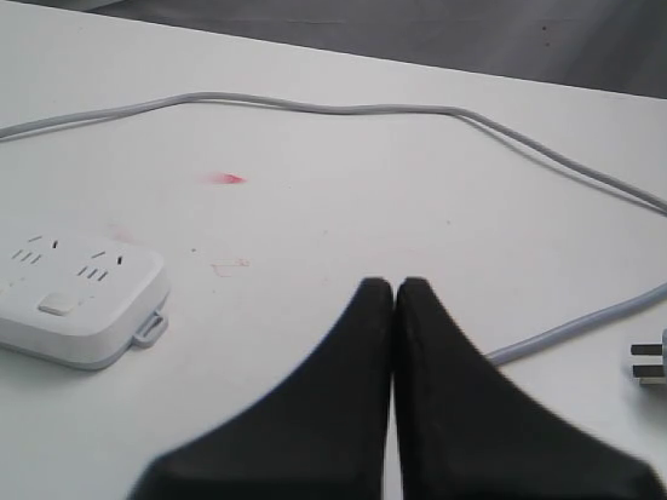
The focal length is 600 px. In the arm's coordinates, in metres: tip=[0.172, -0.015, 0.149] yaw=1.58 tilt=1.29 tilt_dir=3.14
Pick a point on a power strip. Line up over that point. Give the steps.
Power strip: pixel (79, 296)
Going straight down, the gripper lands: below the image
Offset right in the image ≈ -0.152 m
Offset up in the image ≈ 0.145 m
Image right, in the arm's axes = (cos(yaw), sin(yaw)) = (cos(1.58), sin(1.58)) = (-0.009, 1.000)
Image up, in the arm's axes = (-sin(yaw), cos(yaw)) = (-1.000, -0.009)
Move = offset right × image right + offset up × image up = -0.152 × (-0.009, 1.000) + 0.145 × (-1.000, -0.009) = (-0.144, -0.153) m
Target = tip + move = (0.172, -0.015) + (-0.144, -0.153) = (0.028, -0.168) m
Length of the move = √((-0.144)² + (-0.153)²) = 0.210 m
Lined up already (within 0.02 m)? 0.210 ≥ 0.02, so no
